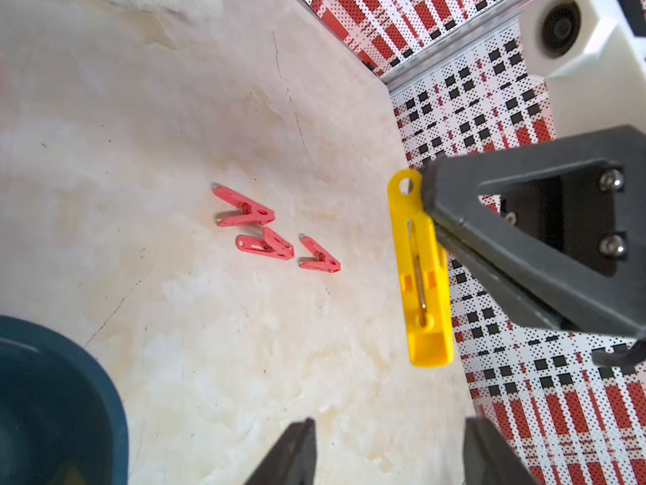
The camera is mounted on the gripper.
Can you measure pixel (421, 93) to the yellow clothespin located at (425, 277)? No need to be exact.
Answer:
approximately 0.77 meters
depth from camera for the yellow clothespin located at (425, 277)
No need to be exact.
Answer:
approximately 0.09 meters
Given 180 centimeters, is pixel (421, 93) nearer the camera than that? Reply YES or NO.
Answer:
YES
